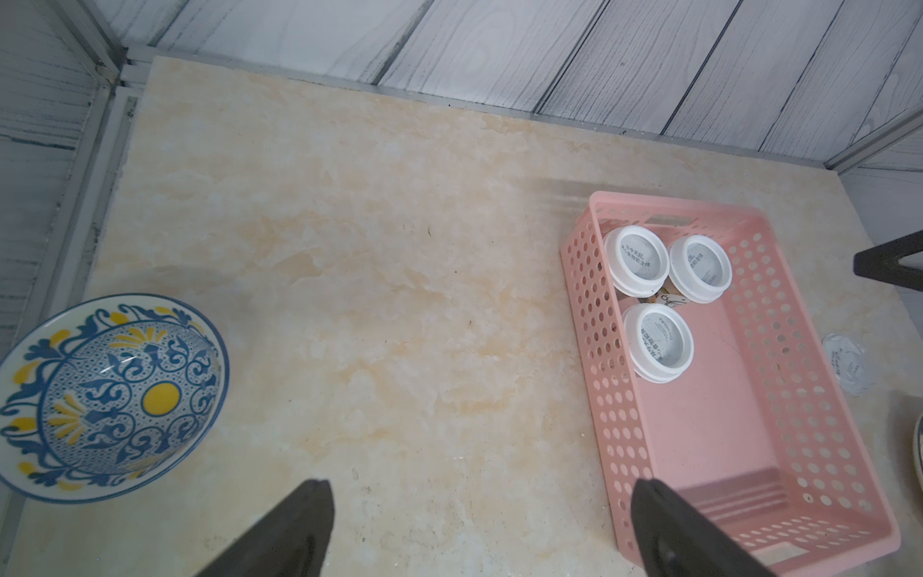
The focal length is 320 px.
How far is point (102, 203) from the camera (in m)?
0.293
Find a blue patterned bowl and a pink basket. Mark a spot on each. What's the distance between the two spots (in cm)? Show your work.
Blue patterned bowl: pixel (113, 381), depth ≈ 23.5 cm
Pink basket: pixel (745, 433), depth ≈ 37.4 cm
Difference across the image ≈ 58.4 cm
Depth difference = 37.4 − 23.5 = 13.9 cm
Total distance = √(difference across the image² + depth difference²) = √(58.4² + 13.9²) = 60.0 cm
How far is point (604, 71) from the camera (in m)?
0.443
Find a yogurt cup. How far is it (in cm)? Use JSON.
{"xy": [658, 335], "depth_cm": 30.4}
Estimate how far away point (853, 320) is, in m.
0.507
